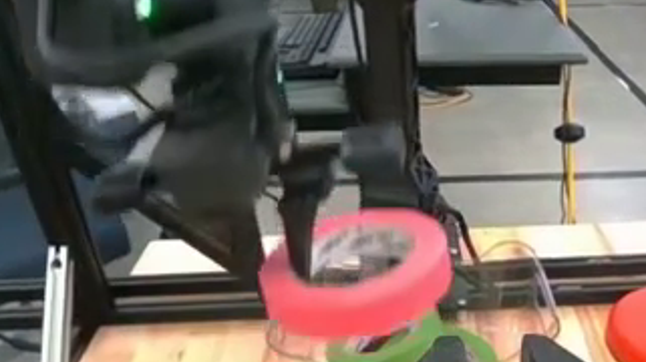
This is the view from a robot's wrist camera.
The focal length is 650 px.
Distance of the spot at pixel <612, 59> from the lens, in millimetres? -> The depth is 4532 millimetres.
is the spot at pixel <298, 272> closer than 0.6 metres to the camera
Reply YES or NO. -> YES.
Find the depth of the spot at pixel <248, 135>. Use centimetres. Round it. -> 34 centimetres from the camera.
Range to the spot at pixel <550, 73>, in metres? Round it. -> About 1.14 metres.
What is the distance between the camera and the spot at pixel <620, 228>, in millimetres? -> The camera is 844 millimetres from the spot at pixel <620, 228>.
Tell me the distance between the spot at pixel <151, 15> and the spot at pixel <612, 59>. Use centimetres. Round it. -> ~482 centimetres
